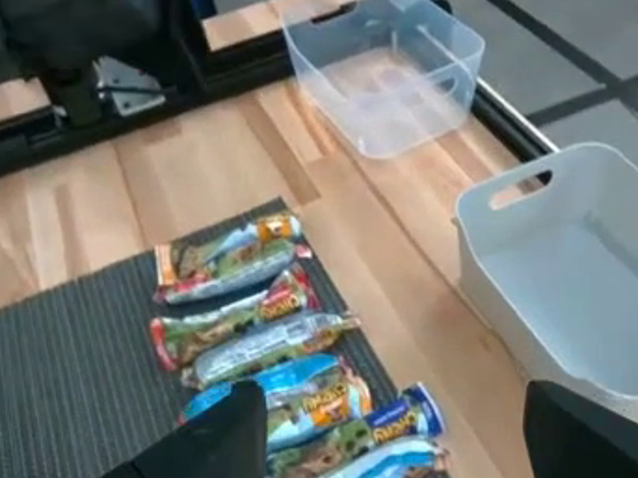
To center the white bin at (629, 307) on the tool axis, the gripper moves 20.2 centimeters to the right and 10.6 centimeters down.
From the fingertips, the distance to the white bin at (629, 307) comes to 40.6 centimeters.
